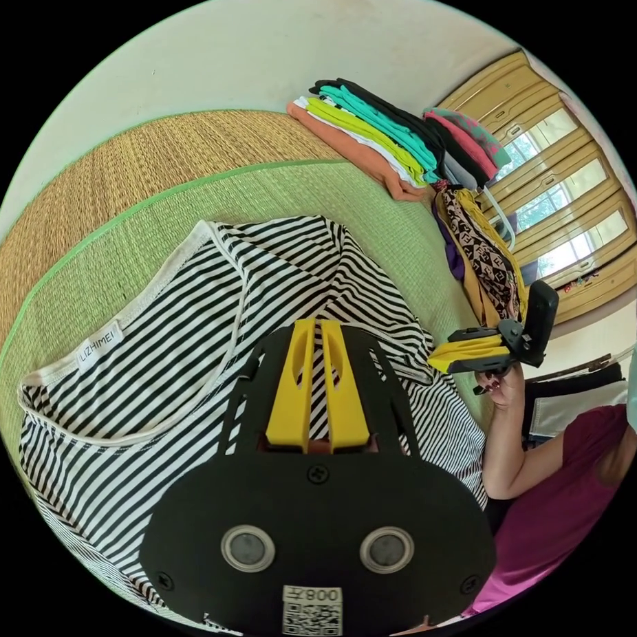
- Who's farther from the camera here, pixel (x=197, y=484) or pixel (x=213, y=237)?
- Farther: pixel (x=213, y=237)
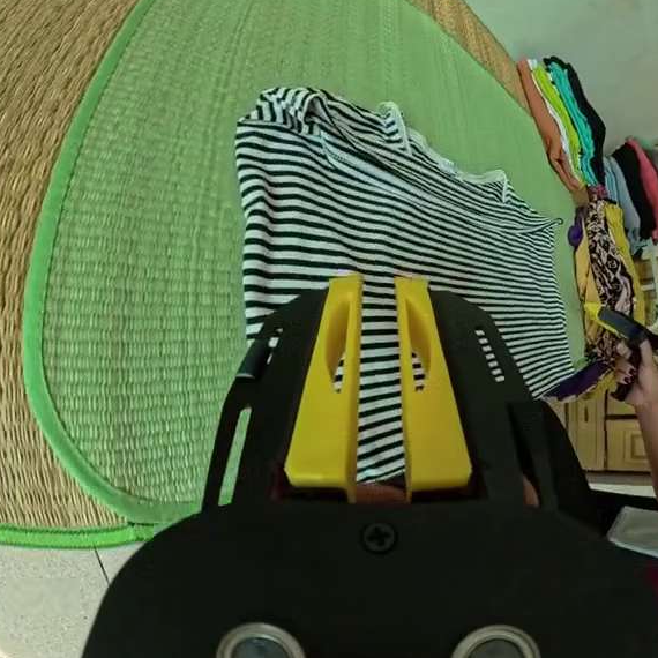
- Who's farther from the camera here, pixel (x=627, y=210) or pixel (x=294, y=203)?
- Farther: pixel (x=627, y=210)
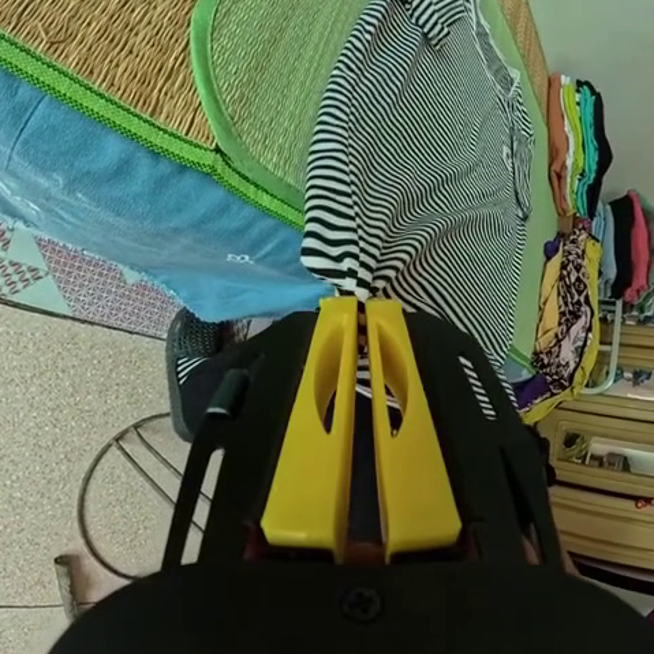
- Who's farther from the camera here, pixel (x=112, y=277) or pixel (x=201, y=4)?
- Farther: pixel (x=112, y=277)
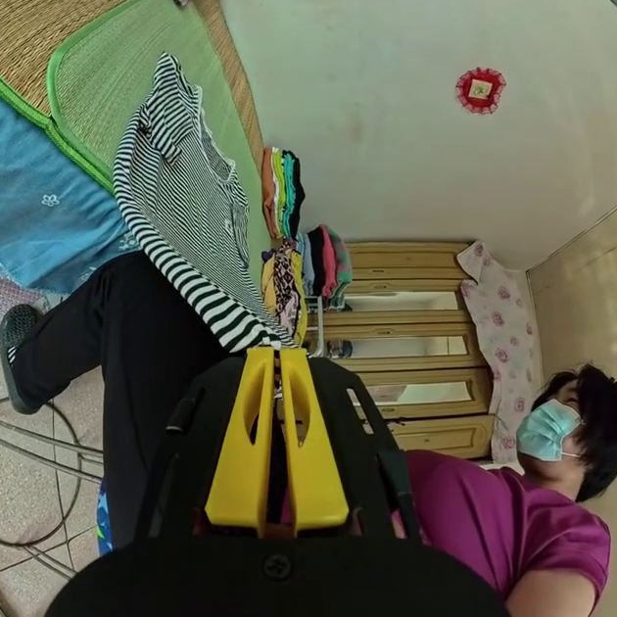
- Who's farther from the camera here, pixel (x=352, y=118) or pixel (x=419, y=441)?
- Farther: pixel (x=419, y=441)
